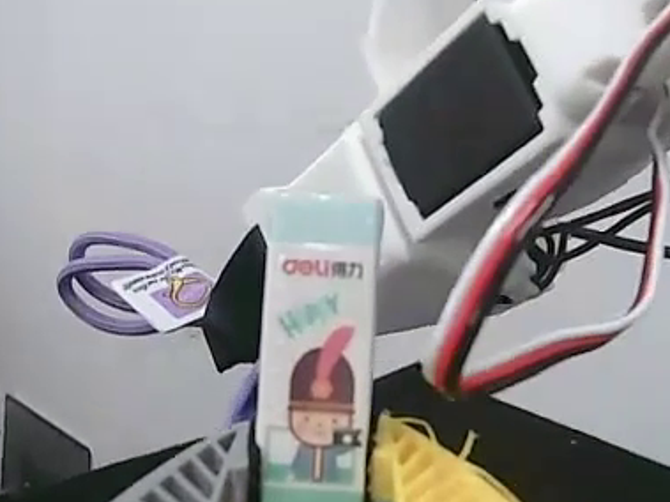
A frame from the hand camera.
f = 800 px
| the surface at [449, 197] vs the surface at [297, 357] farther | the surface at [449, 197] |
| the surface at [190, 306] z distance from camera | 261 mm |
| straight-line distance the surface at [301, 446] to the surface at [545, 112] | 73 mm |
